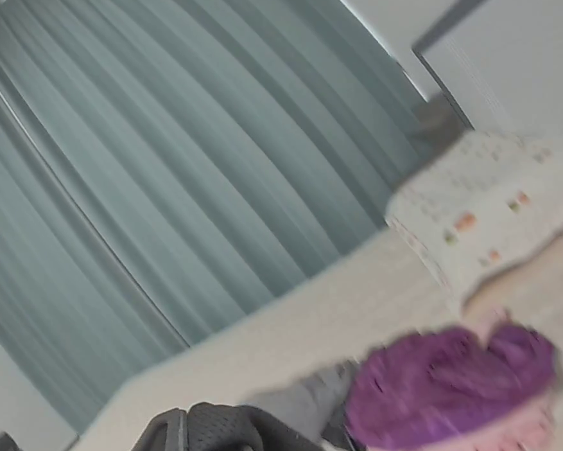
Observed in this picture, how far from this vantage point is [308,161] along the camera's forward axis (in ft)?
5.019

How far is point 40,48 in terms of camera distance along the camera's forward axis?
1463 millimetres

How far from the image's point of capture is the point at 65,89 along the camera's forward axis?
1510 mm

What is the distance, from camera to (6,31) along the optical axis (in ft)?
4.737

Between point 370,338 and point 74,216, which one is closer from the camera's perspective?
point 370,338

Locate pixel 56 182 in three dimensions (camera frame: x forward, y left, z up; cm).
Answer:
(163.2, 129.3, 27.4)

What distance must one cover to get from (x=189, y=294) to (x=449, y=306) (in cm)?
137.1

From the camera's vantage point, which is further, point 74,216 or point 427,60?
point 74,216

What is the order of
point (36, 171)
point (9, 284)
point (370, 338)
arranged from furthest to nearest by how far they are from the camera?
point (9, 284), point (36, 171), point (370, 338)

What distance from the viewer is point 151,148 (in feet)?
5.115

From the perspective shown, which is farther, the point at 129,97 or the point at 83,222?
the point at 83,222

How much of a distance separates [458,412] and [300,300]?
2.790 ft

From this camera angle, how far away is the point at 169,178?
158.7 cm

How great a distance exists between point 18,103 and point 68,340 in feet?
5.363

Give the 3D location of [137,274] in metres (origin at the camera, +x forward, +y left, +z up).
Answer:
(1.713, 0.794, -0.275)

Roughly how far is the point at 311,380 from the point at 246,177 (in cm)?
114.7

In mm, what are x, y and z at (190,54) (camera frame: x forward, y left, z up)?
(1451, 395, 824)

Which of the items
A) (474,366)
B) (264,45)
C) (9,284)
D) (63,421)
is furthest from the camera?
(63,421)

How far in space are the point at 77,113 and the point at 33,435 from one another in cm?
248.9

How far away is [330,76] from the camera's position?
144.6 centimetres

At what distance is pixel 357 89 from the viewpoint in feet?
4.762

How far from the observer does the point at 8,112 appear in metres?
1.556

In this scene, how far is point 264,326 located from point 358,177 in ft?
2.565
